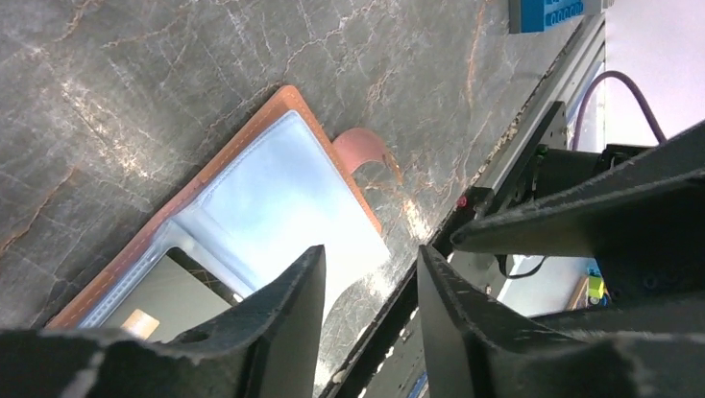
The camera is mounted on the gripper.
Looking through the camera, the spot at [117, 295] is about 0.139 m away.
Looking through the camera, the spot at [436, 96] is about 0.275 m away.
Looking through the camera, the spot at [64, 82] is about 0.126 m away.
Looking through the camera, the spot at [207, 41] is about 0.156 m away.
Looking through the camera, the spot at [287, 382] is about 0.080 m away.
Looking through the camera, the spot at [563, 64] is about 0.458 m away.
